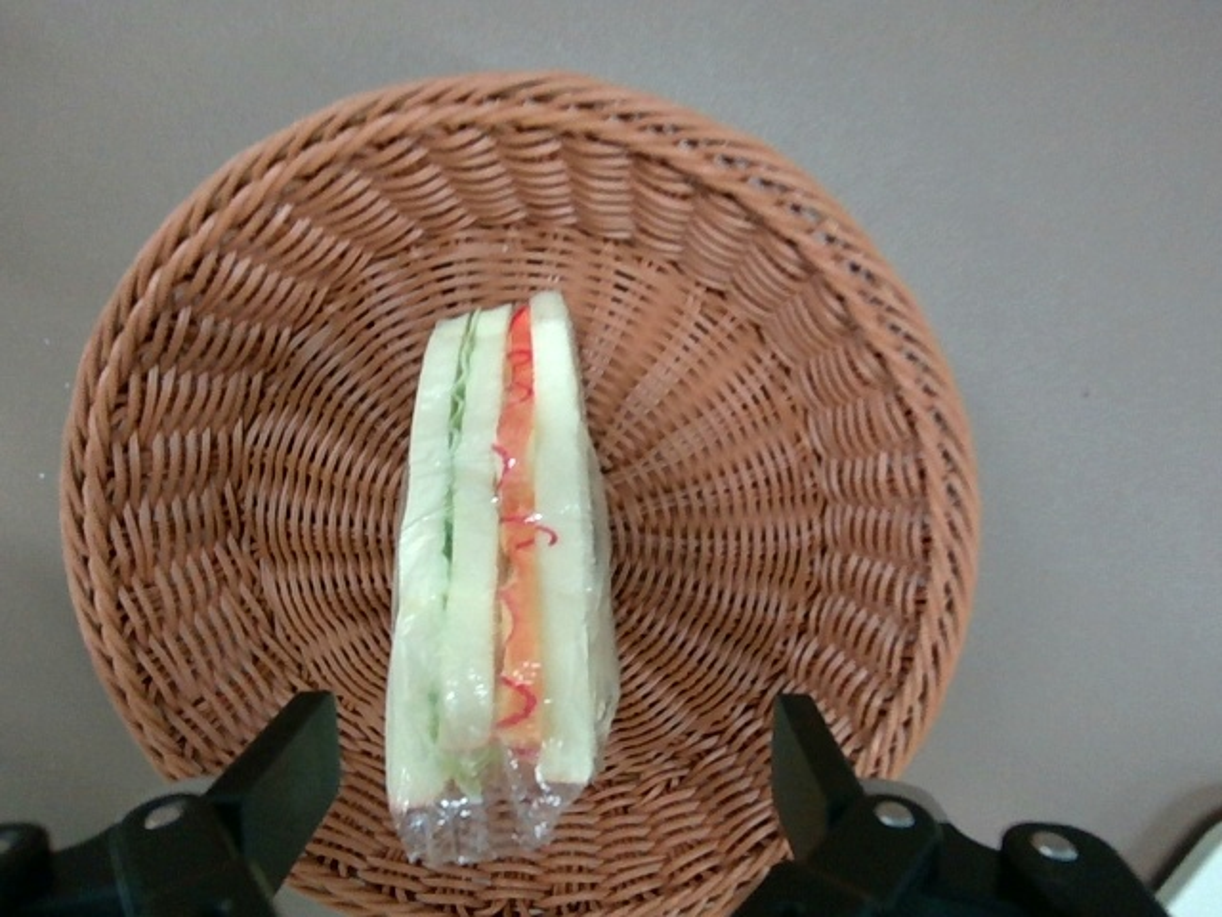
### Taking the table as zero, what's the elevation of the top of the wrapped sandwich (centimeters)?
13.5 cm

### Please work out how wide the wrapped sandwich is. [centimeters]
5.6 cm

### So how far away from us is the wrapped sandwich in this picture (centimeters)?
17.5 cm

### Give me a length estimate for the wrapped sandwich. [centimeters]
15.4 cm

